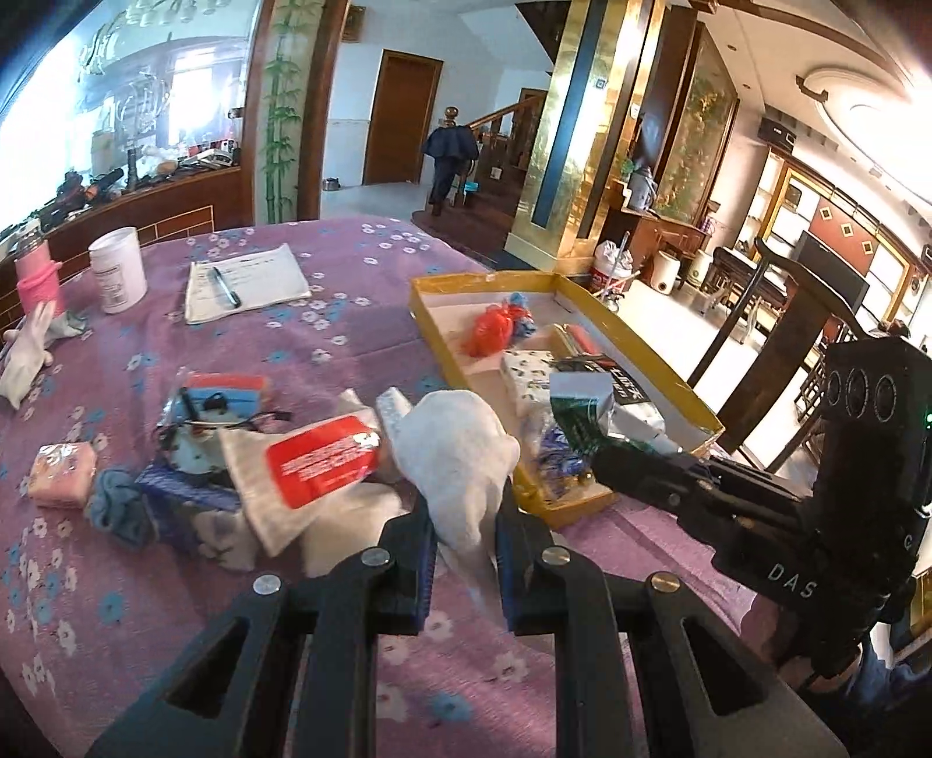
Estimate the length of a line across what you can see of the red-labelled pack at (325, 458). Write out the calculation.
Physical size ~ 4.1 cm
Edges: (310, 425), (339, 489)
Apparent size = sqrt((339 - 310)**2 + (489 - 425)**2) = 70 px
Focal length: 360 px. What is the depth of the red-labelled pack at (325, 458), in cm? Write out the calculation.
Distance = focal length * physical size / apparent size = 360 * 4.1 / 70 = 21.1 cm
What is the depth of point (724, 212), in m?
3.455
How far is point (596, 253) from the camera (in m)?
2.262
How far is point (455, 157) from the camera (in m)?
2.627
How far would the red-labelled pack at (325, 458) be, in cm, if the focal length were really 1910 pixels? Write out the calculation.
Distance = focal length * physical size / apparent size = 1910 * 4.1 / 70 = 111.9 cm
